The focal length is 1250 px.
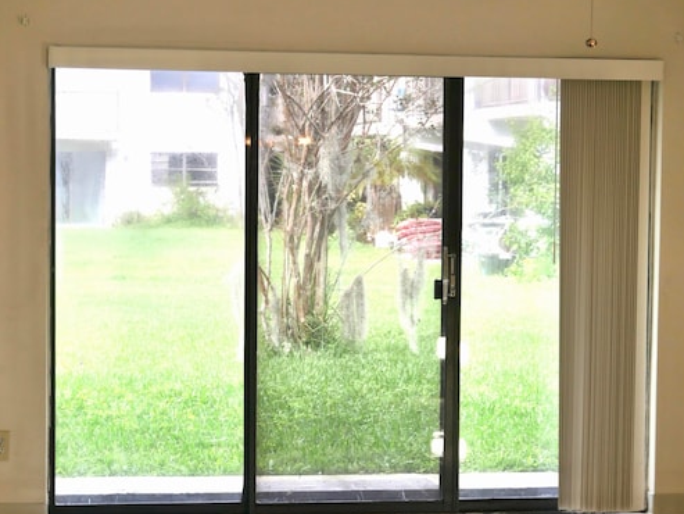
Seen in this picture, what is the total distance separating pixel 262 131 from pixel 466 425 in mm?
1614

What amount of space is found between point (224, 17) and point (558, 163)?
163cm

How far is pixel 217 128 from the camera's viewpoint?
549 cm

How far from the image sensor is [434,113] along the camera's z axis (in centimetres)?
563

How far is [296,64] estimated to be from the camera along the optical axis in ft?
17.8

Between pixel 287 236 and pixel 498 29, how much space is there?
131 cm

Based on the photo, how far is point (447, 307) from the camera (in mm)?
5639

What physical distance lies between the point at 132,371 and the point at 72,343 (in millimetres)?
284

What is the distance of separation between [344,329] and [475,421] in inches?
29.0

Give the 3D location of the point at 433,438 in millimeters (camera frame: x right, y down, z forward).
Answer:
(414, 819, 5652)

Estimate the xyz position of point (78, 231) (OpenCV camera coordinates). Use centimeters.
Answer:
(-114, -11, 542)

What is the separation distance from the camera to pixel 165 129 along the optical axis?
5470mm

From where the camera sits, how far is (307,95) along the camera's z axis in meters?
5.53

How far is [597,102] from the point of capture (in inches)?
222

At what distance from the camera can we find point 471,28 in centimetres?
555

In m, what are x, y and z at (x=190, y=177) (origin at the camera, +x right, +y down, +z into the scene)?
(-0.66, -0.35, 5.48)

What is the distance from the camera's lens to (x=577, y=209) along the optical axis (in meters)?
5.63

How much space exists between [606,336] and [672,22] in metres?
1.44
